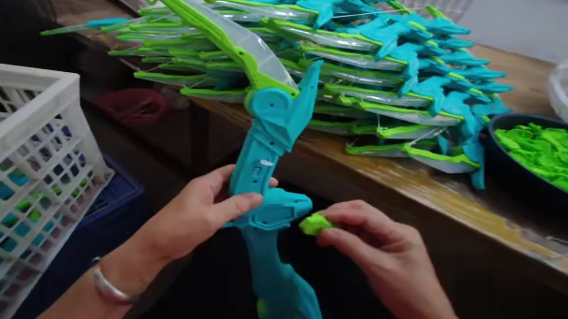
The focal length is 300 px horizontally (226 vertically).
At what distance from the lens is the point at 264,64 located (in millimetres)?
272

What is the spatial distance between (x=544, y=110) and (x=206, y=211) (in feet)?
3.55

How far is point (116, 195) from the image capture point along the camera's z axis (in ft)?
2.55

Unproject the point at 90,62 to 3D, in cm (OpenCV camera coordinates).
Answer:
(-102.9, -65.8, 137.6)

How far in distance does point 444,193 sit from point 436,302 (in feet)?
1.13

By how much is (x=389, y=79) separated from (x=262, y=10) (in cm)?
28.2

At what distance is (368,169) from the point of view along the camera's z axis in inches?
23.76

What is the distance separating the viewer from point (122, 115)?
142.2 cm

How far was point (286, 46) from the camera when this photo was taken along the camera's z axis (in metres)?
0.50

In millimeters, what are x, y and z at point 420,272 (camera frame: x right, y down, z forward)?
(113, 118, 306)

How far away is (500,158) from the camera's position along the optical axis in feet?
1.95

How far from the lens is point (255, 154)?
309 mm

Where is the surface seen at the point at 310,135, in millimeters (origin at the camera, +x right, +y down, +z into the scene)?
(53, -66, 613)

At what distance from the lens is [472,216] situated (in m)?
0.57

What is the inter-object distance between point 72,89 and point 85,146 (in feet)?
0.68

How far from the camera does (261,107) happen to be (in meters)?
0.28

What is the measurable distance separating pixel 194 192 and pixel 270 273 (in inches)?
6.46

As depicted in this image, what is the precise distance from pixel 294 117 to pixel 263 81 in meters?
0.06
